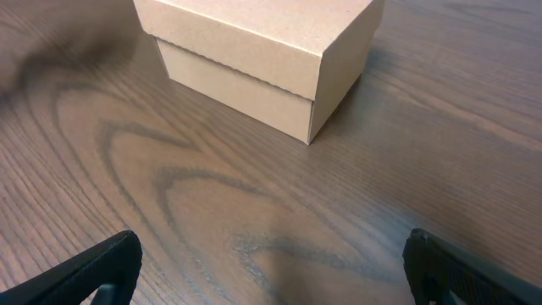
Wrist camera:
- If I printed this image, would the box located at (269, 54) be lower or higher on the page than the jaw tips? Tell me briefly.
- In the image, the box located at (269, 54) appears higher than the jaw tips.
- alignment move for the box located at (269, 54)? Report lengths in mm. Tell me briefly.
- Move 0 millimeters right and 52 millimeters up.
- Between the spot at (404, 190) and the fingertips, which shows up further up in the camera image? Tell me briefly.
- The spot at (404, 190) is further up in the camera image.
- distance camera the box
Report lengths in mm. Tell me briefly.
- It's about 203 millimeters away.
